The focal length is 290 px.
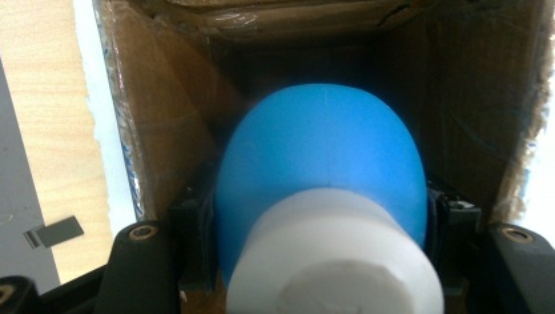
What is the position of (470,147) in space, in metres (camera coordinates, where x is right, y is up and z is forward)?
(0.060, 0.003, 0.089)

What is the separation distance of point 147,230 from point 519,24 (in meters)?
0.10

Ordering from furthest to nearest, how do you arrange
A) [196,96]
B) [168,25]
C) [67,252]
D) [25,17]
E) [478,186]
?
[67,252], [25,17], [196,96], [168,25], [478,186]

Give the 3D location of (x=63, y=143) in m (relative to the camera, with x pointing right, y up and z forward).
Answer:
(-0.198, 0.013, 0.265)

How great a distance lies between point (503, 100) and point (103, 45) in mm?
102

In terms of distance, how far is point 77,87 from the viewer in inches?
9.86

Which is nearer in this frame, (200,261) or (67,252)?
(200,261)

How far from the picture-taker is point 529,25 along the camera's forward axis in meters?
0.07

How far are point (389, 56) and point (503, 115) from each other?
99mm

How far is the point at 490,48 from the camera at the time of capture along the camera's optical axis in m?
0.08

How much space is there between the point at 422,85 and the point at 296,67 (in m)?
0.12

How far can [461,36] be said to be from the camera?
0.299 ft

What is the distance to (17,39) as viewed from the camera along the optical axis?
24.6 cm

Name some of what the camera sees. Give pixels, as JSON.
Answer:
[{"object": "white cap", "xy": [322, 190]}]

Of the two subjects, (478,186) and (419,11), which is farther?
(419,11)

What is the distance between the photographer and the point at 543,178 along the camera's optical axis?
240mm

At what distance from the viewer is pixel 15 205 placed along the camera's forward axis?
330 millimetres

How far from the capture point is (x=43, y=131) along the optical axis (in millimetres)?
264
